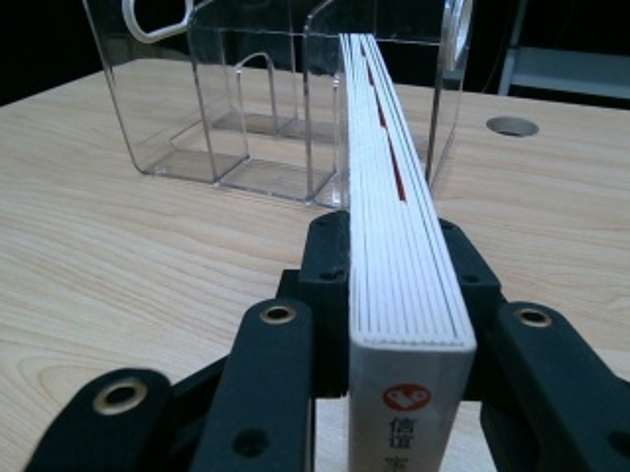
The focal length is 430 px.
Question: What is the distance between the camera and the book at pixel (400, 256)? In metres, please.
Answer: Looks like 0.077 m.

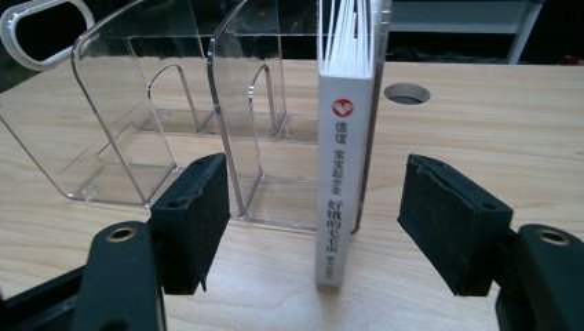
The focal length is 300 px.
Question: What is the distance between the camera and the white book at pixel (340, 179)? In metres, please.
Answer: Looks like 0.121 m.

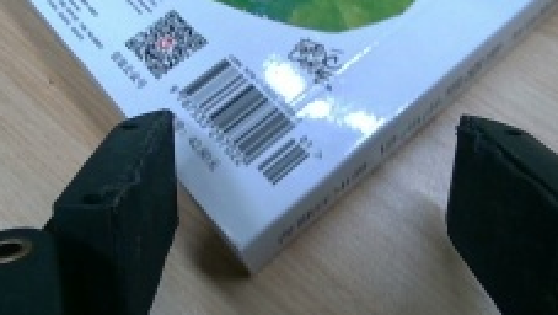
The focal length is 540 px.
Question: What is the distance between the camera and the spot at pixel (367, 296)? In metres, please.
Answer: Looks like 0.108 m.

